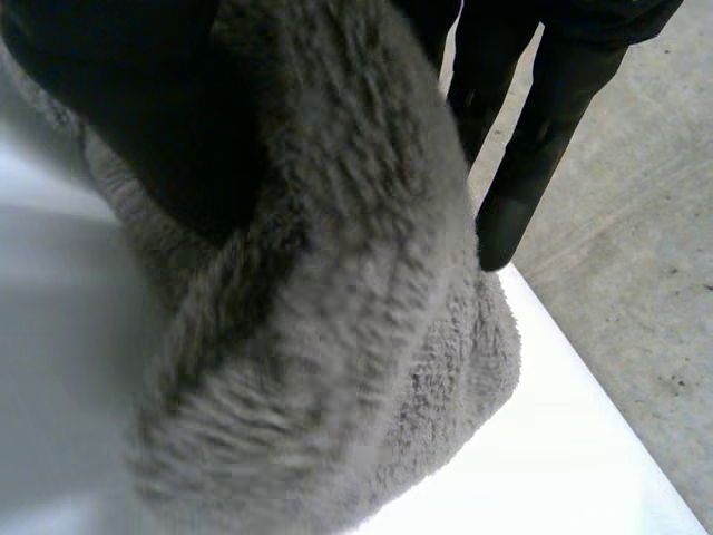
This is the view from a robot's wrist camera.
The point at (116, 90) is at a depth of 0.060 m.
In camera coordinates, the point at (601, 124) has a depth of 0.606 m.
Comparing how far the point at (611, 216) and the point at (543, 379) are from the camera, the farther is the point at (611, 216).
